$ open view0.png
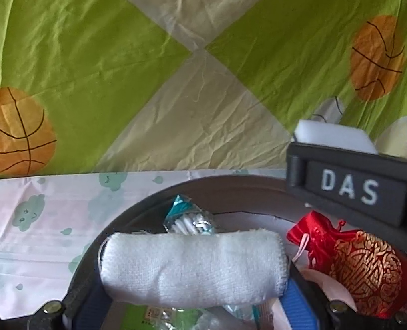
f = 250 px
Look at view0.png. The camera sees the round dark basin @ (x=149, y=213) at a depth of 19.5cm.
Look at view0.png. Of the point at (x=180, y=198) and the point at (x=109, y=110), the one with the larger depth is the point at (x=109, y=110).
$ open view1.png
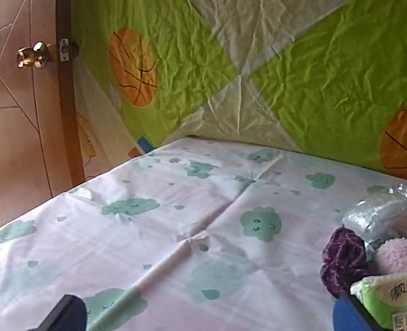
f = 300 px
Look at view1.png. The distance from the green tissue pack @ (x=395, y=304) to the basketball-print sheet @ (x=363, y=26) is 39.0cm.
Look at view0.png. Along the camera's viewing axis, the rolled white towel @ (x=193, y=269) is 8.7cm out.
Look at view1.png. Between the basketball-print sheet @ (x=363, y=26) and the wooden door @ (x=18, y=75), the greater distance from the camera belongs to the wooden door.
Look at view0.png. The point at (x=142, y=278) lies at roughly 8.5cm from the camera.
